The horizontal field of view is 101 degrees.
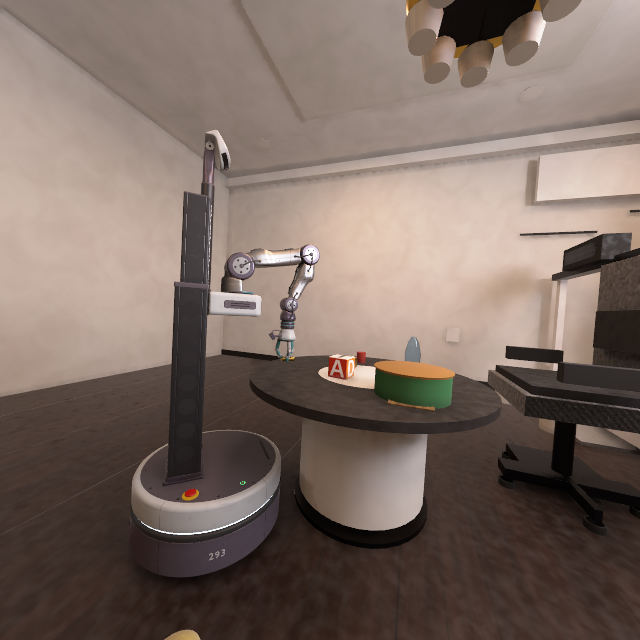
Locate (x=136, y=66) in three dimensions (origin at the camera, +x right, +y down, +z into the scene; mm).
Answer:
(-1697, -2345, 2421)

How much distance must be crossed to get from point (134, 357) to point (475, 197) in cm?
457.6

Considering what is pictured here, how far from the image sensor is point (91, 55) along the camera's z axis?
2337 millimetres

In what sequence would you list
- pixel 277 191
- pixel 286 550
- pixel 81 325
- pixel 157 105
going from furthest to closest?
pixel 277 191 → pixel 157 105 → pixel 81 325 → pixel 286 550

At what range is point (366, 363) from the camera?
1.502m

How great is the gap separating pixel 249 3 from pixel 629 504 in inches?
144.24

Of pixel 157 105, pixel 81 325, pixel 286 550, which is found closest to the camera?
pixel 286 550

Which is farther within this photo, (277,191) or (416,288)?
(277,191)

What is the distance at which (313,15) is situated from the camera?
1.905 meters

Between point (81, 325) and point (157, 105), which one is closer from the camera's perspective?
point (81, 325)

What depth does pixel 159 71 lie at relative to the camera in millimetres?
2460

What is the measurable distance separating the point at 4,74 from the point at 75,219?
41.62 inches

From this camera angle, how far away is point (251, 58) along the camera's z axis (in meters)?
2.281

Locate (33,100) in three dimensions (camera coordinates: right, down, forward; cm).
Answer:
(-238.7, -182.9, 218.1)

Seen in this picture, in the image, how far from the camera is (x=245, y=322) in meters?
4.385

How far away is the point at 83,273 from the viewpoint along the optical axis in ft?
8.483

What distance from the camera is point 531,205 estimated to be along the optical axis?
10.002 feet

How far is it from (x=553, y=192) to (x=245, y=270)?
361.5cm

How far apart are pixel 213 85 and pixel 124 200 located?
1.524 meters

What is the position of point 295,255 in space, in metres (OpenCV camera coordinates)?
(-0.101, -0.267, 1.084)

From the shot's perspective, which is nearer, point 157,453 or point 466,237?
point 157,453

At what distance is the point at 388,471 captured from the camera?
3.107ft

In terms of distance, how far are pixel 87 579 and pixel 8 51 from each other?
357.1 centimetres
